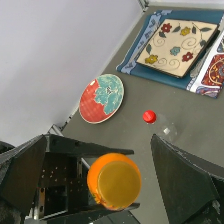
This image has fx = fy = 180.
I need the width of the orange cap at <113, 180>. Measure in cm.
about 6.0 cm
